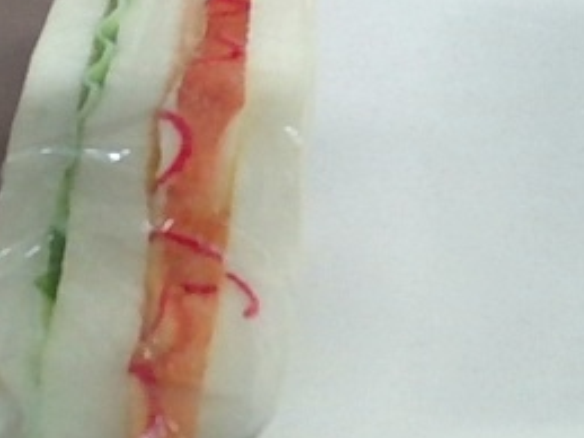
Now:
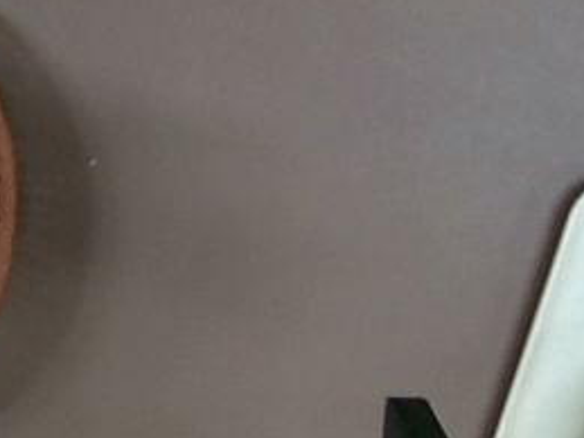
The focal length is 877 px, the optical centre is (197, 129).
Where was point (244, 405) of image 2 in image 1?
out of view
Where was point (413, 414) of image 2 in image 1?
on the gripper
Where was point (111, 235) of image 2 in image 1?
out of view
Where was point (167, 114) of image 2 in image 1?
out of view
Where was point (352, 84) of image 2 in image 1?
out of view
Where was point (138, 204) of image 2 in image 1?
out of view
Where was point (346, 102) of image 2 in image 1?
out of view
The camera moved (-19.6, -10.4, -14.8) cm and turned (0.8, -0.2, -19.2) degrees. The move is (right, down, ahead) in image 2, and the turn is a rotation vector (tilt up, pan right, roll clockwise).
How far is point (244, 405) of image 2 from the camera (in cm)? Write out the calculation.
Same point in image 1: out of view, so can't triangulate
Depth by eye ≈ 50.5 cm
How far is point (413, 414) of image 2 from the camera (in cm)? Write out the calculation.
Same point in image 1: it moves with the camera, so can't triangulate
Depth by eye ≈ 13.6 cm
